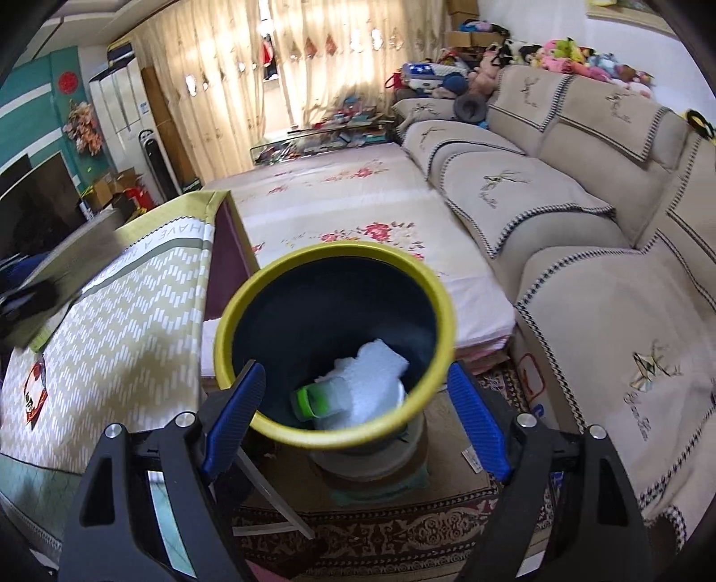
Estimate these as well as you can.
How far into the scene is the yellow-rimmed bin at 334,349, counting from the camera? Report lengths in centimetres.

42.2 centimetres

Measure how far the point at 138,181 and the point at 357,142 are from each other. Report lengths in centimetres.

201.4 centimetres

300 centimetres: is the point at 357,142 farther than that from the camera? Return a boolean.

false

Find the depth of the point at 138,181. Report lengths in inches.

68.3 inches

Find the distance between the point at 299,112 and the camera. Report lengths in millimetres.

2255 millimetres

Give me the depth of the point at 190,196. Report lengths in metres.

0.386 metres

